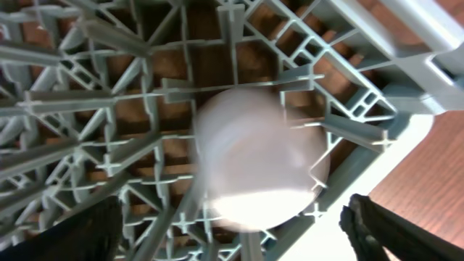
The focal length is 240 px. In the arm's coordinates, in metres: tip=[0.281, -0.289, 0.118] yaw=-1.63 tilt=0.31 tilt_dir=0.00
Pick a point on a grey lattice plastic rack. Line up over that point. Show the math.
Grey lattice plastic rack: pixel (42, 191)
Where the gripper would land: (232, 152)
Gap right in the image: about -0.172 m
Gap up in the image: about -0.036 m
Image right, in the arm's axes = (cos(yaw), sin(yaw)) = (cos(-1.63), sin(-1.63)) = (-0.059, -0.998)
Image up, in the arm's axes = (-sin(yaw), cos(yaw)) = (0.998, -0.059)
Move = gap right * image right + gap up * image up = -0.172 * (-0.059, -0.998) + (-0.036) * (0.998, -0.059) = (-0.026, 0.174) m
Goal = tip + move = (0.281, -0.289) + (-0.026, 0.174) = (0.255, -0.115) m
Distance to move = sqrt((-0.026)^2 + 0.174^2) = 0.176 m
Lined up before moving (within 0.02 m)? 0.176 >= 0.02, so no
